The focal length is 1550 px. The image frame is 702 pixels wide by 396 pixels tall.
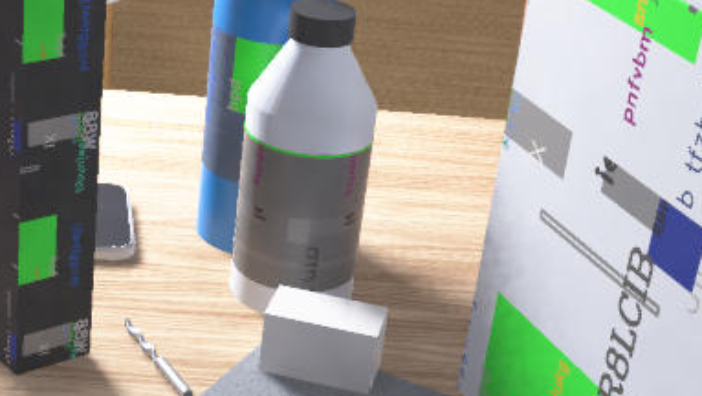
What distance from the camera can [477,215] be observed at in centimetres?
86.9

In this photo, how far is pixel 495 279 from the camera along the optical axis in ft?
2.166

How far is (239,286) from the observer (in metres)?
0.747

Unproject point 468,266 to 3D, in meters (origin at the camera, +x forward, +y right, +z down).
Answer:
(0.811, 0.061, 0.036)

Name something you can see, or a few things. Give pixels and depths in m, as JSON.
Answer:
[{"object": "block", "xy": [323, 340], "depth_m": 0.679}, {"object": "box", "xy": [688, 242], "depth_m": 0.543}]

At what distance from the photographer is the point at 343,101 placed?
70.1 cm

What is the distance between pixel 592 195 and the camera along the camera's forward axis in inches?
23.30

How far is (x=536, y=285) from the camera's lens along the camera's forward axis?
2.074 ft

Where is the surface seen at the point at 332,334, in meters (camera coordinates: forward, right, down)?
(0.677, -0.008, 0.060)

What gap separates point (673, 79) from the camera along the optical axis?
544mm

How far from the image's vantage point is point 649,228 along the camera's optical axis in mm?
562
